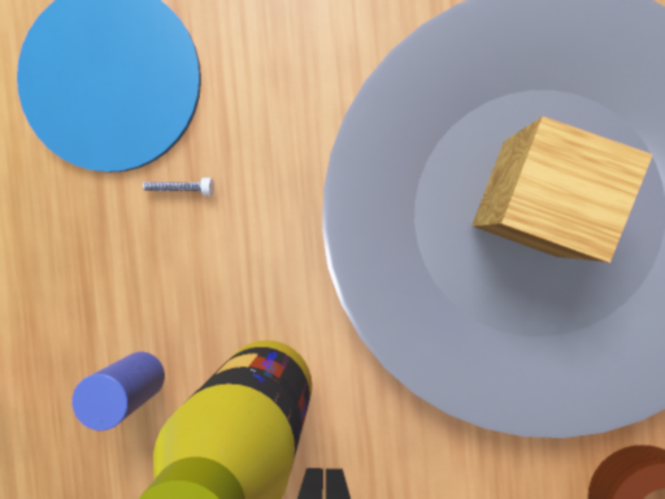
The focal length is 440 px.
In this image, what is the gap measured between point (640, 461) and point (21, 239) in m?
0.347

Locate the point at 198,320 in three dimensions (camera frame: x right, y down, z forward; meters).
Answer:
(-0.074, 0.039, 0.241)

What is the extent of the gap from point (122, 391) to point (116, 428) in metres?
0.061

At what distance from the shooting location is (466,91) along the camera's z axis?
223mm

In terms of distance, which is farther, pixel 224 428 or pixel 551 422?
pixel 551 422

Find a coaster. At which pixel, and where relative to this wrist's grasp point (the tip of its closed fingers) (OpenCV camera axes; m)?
(109,81), offset (-0.117, -0.169, 0.092)

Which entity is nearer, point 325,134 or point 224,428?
point 224,428

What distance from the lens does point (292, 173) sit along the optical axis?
0.236 m

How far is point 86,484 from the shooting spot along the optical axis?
247mm

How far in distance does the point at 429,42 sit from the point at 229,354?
19.3cm

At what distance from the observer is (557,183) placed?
180mm

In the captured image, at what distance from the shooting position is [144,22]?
23.4 centimetres

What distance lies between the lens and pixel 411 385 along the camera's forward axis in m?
0.220

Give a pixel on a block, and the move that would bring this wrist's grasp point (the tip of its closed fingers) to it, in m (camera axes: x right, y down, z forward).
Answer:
(561, 191), offset (0.097, -0.102, 0.036)

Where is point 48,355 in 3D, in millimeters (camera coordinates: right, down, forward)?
(-160, 60, 246)

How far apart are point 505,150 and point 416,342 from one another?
4.17 inches

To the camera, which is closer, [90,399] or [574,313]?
[90,399]

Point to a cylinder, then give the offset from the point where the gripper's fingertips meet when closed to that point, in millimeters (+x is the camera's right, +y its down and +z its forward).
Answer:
(117, 390), offset (-97, -13, 58)

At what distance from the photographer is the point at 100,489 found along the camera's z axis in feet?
0.809

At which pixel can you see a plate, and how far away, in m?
(479, 287), 0.229 m

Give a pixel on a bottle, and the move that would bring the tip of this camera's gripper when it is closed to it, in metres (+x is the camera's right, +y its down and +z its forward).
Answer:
[237,429], offset (-0.029, -0.019, 0.001)

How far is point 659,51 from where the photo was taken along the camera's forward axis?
0.213 meters

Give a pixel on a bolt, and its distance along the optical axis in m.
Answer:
[174, 186], 0.233 m
